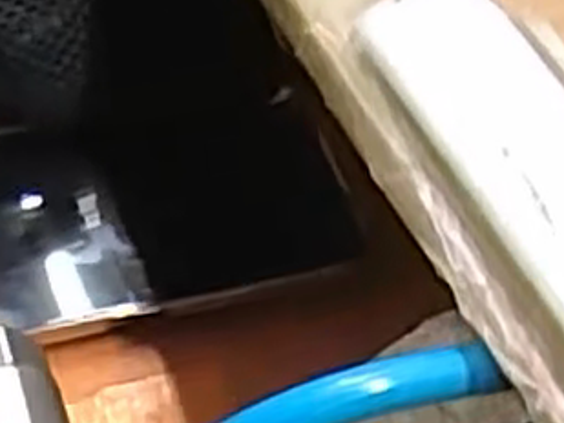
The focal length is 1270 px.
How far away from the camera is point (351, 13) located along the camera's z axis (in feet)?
0.78

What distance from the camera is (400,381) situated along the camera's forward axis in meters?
0.20

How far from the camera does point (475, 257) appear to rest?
0.20 meters

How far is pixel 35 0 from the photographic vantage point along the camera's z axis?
0.36 meters

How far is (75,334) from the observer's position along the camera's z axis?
0.34 metres

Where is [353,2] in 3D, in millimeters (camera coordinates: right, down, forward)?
(13, -40, 241)

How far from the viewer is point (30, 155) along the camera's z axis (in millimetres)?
392

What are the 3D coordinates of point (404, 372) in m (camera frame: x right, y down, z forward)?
(0.018, 0.024, 0.199)

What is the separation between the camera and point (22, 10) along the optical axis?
1.190ft

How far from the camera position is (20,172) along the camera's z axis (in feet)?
1.30

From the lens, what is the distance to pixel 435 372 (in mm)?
200

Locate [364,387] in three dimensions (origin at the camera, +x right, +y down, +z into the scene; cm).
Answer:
(1.2, 2.6, 19.7)
